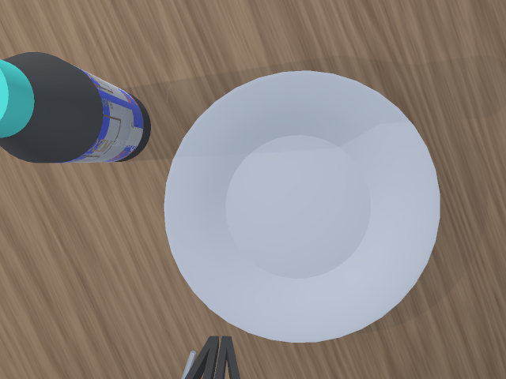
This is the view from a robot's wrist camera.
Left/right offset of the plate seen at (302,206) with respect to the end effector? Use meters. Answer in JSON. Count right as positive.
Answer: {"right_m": 0.047}
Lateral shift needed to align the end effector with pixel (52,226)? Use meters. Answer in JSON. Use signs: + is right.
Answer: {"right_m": -0.136}
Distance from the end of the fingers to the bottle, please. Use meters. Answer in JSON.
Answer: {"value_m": 0.113}
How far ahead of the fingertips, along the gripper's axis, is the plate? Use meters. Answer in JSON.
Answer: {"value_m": 0.121}
